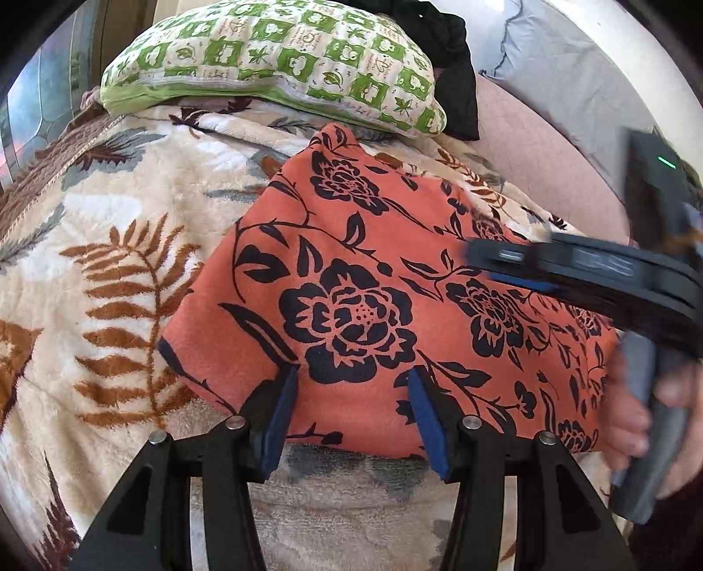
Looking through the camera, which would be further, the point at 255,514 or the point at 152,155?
the point at 152,155

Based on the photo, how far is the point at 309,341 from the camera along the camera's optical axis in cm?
12.5

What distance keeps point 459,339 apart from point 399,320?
41 millimetres

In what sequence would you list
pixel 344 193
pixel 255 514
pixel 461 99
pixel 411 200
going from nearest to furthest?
pixel 255 514 → pixel 344 193 → pixel 411 200 → pixel 461 99

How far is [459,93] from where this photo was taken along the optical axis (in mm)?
342

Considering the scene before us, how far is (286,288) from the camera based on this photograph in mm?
131

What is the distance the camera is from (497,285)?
20.6 cm

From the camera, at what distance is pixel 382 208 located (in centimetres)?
20.2

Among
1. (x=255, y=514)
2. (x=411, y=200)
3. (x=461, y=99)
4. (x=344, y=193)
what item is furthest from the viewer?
(x=461, y=99)

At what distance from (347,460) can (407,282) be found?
0.359 ft

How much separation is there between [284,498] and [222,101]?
1.359ft

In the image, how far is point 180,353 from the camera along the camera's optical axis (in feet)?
0.298

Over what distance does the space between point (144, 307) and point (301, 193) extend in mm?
124

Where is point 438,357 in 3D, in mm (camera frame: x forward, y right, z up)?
(140, 48, -31)

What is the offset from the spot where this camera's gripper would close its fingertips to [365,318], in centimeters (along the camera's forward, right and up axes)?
(1.0, 0.8, 2.6)

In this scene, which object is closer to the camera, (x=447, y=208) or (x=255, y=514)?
(x=255, y=514)

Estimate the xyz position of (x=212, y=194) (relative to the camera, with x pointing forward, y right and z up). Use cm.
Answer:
(19.0, -11.3, 8.8)

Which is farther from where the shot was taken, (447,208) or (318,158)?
(447,208)

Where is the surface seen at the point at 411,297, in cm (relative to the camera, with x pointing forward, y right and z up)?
(15.8, 3.6, 0.3)

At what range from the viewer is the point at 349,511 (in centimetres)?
10.5

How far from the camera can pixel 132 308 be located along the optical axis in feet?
0.397

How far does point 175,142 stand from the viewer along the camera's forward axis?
0.214 meters

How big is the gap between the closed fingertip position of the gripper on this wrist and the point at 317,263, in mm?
60

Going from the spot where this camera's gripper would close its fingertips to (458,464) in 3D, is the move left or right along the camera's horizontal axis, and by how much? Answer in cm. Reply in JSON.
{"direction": "right", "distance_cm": 3.1}

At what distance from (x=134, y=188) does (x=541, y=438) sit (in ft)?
1.016

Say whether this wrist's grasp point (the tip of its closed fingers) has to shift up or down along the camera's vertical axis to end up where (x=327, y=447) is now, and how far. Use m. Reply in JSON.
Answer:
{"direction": "down", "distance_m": 0.039}

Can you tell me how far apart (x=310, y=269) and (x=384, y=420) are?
0.278 ft
